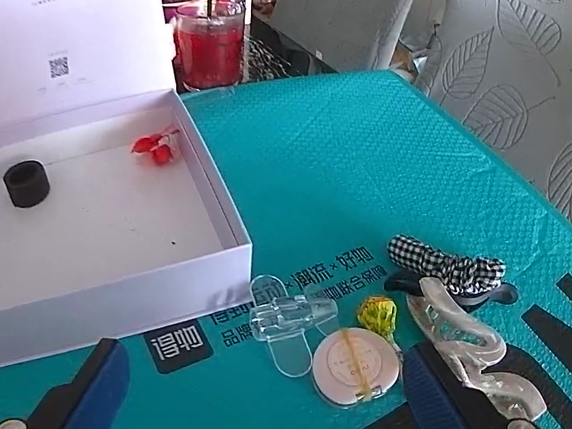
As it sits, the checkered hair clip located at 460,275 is 0.054m tall.
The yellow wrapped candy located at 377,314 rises 0.024m from the table.
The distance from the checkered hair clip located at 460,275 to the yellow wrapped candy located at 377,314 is 0.064m.
